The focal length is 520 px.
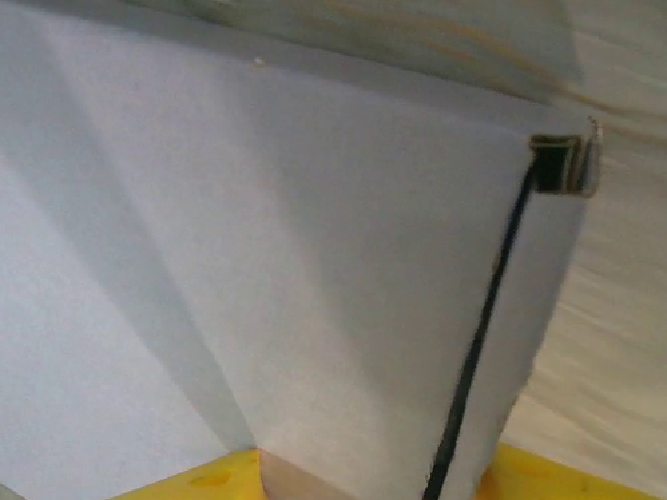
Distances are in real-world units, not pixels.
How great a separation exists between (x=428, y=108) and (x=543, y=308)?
26 mm

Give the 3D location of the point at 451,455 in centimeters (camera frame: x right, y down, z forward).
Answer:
(1.7, 3.0, 7.3)

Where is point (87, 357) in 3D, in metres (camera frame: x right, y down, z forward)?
(-0.050, 0.022, 0.107)

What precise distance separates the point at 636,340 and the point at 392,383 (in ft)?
0.134

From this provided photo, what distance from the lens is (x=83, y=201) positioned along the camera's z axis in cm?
8.8

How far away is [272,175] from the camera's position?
0.069m

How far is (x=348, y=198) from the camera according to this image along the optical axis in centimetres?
6.5

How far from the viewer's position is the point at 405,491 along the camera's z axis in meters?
0.080

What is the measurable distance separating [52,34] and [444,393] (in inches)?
2.95

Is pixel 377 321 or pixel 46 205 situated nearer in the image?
pixel 377 321

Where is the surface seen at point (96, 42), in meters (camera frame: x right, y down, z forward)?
(-0.032, -0.028, 0.075)

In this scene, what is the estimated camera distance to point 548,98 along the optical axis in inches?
2.86

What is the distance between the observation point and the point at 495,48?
0.242 ft

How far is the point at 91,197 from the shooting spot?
0.087 metres

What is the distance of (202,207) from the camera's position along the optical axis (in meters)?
0.077

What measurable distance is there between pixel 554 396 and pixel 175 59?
81mm

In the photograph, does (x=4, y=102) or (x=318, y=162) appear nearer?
(x=318, y=162)

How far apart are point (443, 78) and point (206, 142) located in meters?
0.036

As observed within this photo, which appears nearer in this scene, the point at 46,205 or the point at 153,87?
the point at 153,87

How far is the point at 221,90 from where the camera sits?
6.8cm
